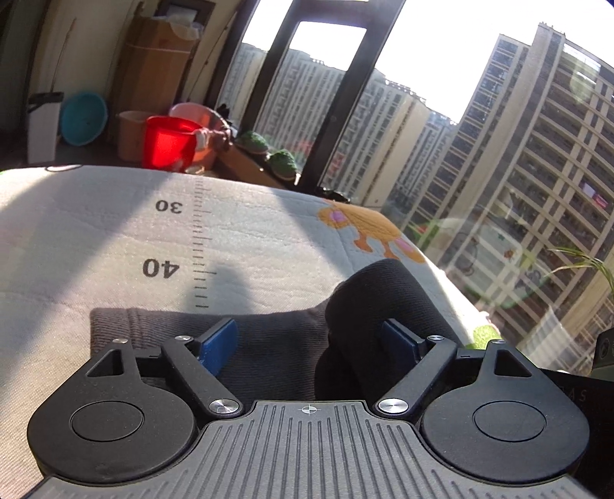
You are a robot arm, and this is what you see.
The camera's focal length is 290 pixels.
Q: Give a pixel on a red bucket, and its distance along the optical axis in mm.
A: x=169, y=142, 1168 millimetres
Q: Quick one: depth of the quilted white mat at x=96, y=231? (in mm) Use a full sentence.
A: The camera is separated from the quilted white mat at x=96, y=231 by 205 millimetres.
